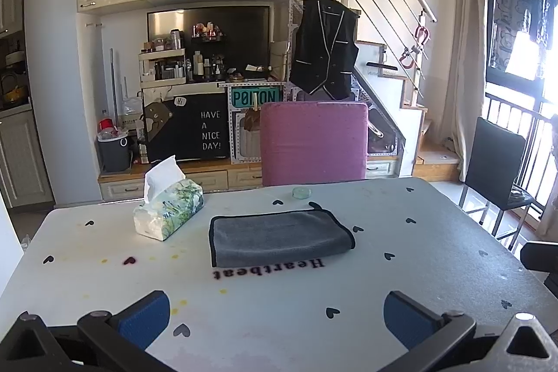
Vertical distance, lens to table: 0.419 meters.
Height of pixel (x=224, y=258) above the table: 0.021 meters.
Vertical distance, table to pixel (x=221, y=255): 0.025 meters.
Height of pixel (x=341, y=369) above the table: 0.000 meters.
